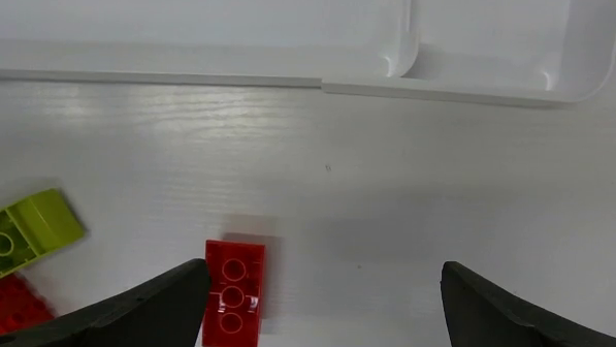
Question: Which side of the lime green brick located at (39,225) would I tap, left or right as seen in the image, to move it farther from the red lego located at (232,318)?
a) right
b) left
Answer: a

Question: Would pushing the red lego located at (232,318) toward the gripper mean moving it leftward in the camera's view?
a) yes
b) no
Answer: b

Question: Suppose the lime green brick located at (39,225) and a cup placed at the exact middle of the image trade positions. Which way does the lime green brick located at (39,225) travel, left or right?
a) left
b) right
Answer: b

